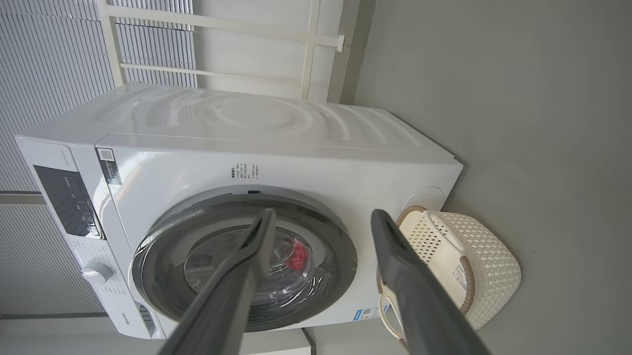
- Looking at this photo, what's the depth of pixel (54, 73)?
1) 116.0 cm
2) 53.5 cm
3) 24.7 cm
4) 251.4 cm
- 1) 116.0 cm
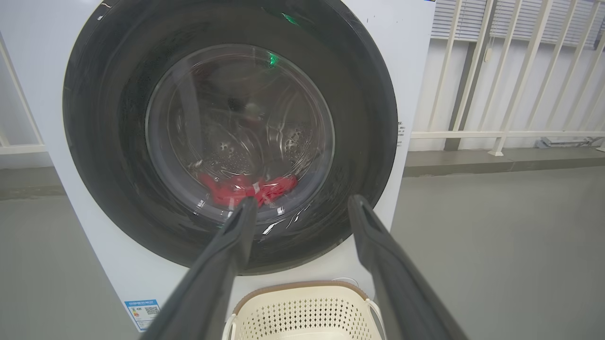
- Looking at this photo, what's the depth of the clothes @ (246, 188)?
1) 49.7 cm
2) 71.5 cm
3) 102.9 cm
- 1) 49.7 cm
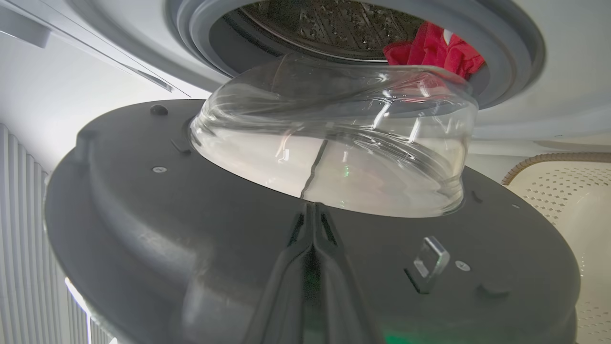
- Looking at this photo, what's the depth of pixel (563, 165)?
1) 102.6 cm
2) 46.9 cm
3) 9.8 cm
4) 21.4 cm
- 2) 46.9 cm
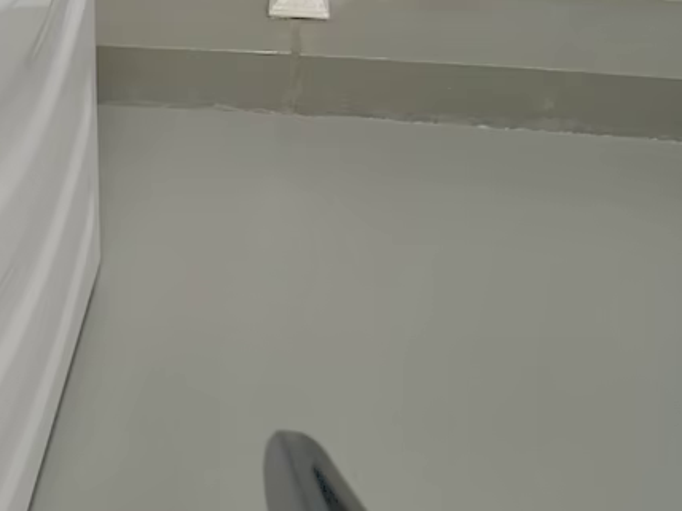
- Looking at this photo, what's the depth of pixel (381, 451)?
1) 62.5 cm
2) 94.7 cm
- 1) 62.5 cm
